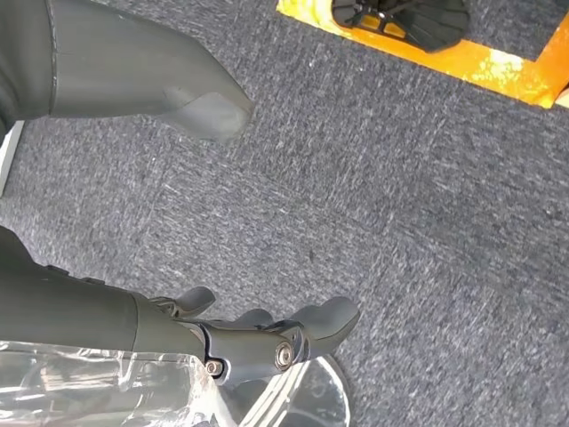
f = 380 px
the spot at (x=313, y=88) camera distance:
0.790 m
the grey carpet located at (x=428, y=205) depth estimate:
0.750 m
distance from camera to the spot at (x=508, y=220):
0.715 m
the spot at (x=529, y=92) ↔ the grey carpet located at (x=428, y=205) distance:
0.249 m
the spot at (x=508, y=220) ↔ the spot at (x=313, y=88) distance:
0.439 m
